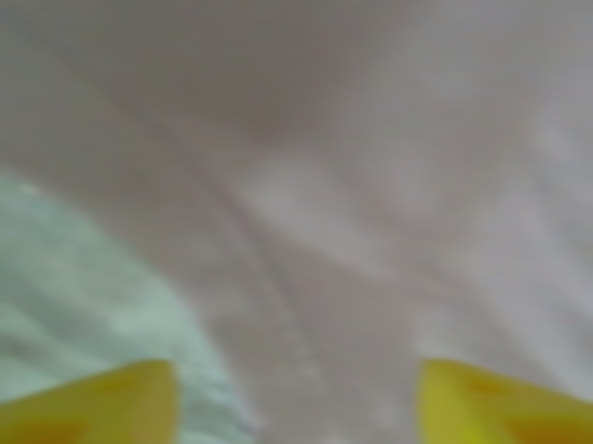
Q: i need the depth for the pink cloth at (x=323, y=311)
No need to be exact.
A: Approximately 6 inches.
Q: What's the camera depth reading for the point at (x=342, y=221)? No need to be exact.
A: The point at (x=342, y=221) sits about 6 inches away.
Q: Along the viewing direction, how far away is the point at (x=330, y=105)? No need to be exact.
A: About 5 inches.
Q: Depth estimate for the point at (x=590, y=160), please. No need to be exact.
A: It's 6 inches away.
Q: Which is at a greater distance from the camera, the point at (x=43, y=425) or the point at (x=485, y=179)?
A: The point at (x=485, y=179) is further away.
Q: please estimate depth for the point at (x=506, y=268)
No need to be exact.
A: It's 6 inches away.
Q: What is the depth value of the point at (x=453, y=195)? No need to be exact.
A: The depth is 6 inches.
